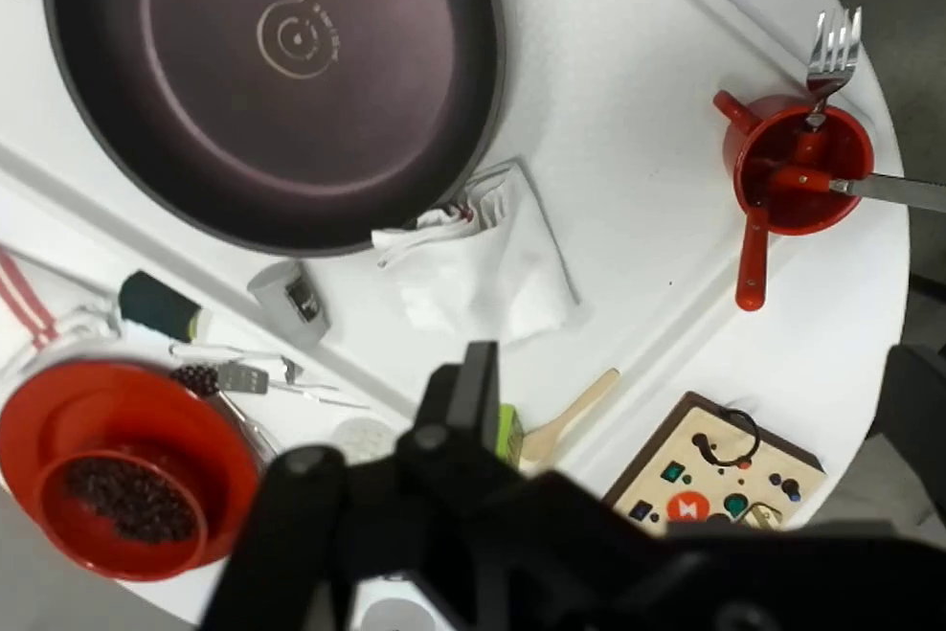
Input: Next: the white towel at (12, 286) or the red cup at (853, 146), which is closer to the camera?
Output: The red cup
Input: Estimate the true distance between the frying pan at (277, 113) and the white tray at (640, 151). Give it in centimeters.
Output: Approximately 28.5 cm
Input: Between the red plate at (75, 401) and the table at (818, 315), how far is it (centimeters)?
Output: Approximately 68.8 cm
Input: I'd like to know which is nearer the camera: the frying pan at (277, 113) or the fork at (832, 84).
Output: The fork
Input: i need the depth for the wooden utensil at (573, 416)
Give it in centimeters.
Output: Approximately 63.9 cm
